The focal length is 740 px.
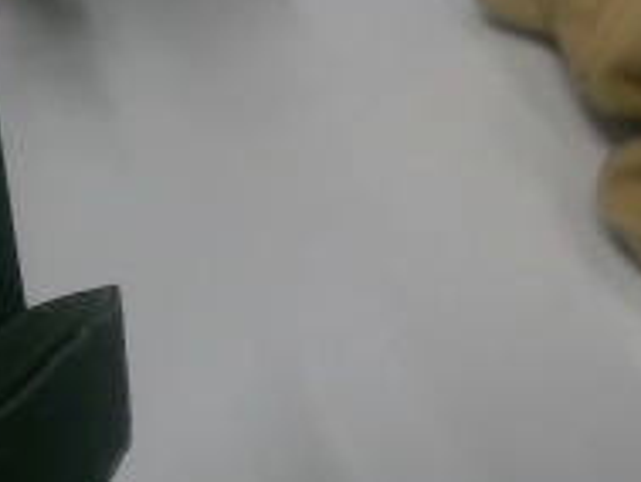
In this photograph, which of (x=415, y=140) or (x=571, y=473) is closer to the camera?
(x=571, y=473)

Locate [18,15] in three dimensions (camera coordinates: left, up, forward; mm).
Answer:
(148, 110, 378)

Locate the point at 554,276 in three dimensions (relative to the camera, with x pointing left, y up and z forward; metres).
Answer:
(-0.071, -0.011, 0.218)

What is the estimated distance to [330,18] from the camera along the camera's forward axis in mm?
342

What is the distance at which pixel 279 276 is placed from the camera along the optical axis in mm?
230

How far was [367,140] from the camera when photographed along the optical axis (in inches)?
10.83

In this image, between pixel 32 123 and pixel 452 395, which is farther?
pixel 32 123

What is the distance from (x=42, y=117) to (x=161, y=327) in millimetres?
133

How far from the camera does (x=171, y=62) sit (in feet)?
1.080

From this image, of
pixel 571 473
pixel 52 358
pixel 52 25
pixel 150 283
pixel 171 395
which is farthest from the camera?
pixel 52 25

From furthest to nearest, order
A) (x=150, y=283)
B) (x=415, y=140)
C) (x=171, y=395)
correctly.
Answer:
(x=415, y=140), (x=150, y=283), (x=171, y=395)

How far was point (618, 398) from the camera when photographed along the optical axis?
18.6cm

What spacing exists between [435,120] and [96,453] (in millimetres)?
220

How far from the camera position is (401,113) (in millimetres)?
284

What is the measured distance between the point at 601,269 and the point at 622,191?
0.079ft

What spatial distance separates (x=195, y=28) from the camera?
350 millimetres

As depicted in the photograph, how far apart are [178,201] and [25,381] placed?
19.4 centimetres

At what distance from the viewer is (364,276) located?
0.226 meters

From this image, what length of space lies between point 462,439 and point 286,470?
4.5 cm

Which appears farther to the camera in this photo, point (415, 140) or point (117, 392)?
point (415, 140)

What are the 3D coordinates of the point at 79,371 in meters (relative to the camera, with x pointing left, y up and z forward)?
(0.026, -0.014, 0.080)

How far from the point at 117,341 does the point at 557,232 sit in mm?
175

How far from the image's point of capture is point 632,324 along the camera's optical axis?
0.202 meters
